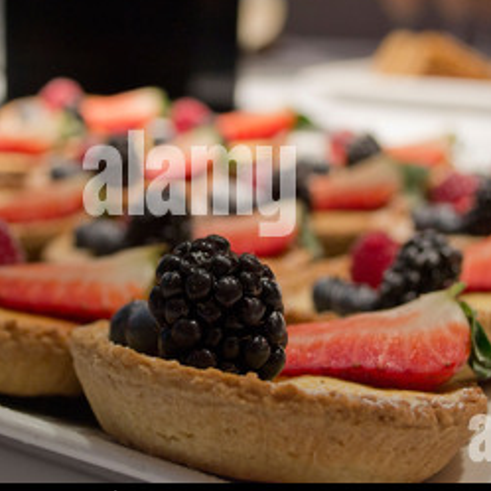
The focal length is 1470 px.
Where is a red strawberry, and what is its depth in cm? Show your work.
Location: (385, 346)
Endpoints: (286, 355), (470, 338)
Span in the image = √((470 − 286)² + (355 − 338)²) = 185 px
Real span ≈ 3.6 cm
Distance from the camera = focal length × real span / span in the image = 1470 × 3.6 / 185 = 28.6 cm
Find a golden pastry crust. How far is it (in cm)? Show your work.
Location: (269, 420)
Endpoints: (87, 393), (462, 444)
Span in the image = √((462 − 87)² + (444 − 393)²) = 378 px
Real span ≈ 7.0 cm
Distance from the camera = focal length × real span / span in the image = 1470 × 7.0 / 378 = 27.2 cm
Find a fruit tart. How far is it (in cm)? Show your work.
Location: (277, 379)
Endpoints: (71, 351), (486, 407)
Span in the image = √((486 − 71)² + (407 − 351)²) = 419 px
Real span ≈ 7.8 cm
Distance from the camera = focal length × real span / span in the image = 1470 × 7.8 / 419 = 27.4 cm
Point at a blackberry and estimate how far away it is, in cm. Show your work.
Location: (219, 310)
Endpoints: (162, 257), (280, 369)
Span in the image = √((280 − 162)² + (369 − 257)²) = 163 px
Real span ≈ 3.0 cm
Distance from the camera = focal length × real span / span in the image = 1470 × 3.0 / 163 = 27.1 cm
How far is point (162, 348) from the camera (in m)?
0.279
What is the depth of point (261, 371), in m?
0.276
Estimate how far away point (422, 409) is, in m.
0.272
